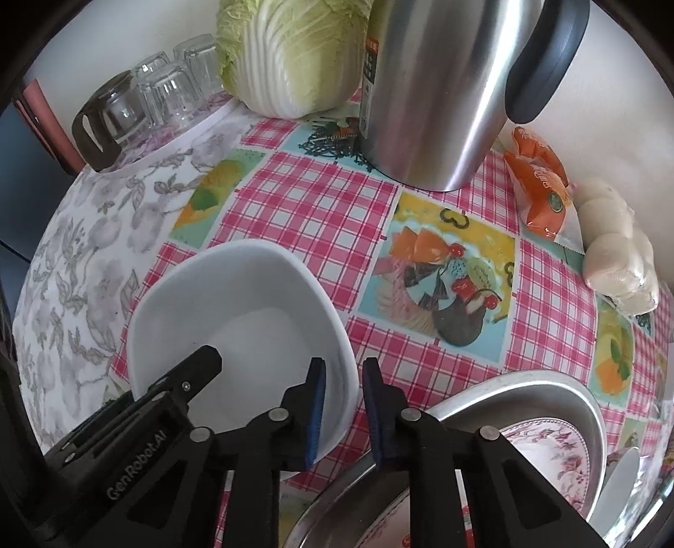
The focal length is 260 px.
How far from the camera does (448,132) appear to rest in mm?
149

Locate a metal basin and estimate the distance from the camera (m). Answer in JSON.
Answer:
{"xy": [548, 388], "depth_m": 0.097}

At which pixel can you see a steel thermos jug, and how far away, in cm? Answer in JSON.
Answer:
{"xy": [438, 93], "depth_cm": 12.2}

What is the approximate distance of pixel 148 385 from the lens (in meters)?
0.099

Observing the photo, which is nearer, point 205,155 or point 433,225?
point 433,225

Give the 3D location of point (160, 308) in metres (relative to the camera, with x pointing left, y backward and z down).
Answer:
(0.096, -0.113, 0.006)

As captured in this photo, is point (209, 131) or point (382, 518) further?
point (209, 131)

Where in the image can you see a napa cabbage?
(290, 55)

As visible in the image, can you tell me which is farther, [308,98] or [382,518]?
[308,98]

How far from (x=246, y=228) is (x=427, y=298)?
144mm

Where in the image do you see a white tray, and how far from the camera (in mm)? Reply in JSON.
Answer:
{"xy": [172, 139], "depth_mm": 216}

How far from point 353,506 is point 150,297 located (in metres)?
0.138

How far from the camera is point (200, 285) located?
0.123m

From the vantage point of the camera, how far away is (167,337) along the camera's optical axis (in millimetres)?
121

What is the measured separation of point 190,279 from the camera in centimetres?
11.7

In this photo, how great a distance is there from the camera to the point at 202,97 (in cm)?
20.7

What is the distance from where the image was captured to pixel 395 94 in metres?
0.139

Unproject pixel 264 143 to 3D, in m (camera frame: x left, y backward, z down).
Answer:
(0.077, -0.217, -0.153)

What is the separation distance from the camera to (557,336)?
0.166m

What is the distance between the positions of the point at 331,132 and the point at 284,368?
225 millimetres

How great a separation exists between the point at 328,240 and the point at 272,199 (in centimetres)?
6.0

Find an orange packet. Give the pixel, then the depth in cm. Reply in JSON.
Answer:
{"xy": [539, 181], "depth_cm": 16.9}

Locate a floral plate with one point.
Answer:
[544,447]
